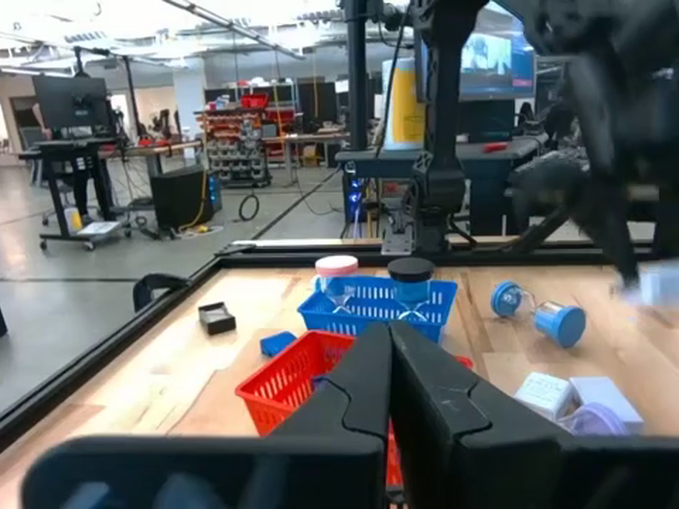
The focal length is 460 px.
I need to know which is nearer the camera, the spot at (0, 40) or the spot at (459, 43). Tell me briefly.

The spot at (459, 43) is the nearer one.

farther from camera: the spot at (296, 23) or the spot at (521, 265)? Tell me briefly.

It's the spot at (296, 23).

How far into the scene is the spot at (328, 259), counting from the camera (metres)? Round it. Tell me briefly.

The depth is 0.49 meters.

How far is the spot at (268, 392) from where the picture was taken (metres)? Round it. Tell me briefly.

Roughly 0.36 meters.

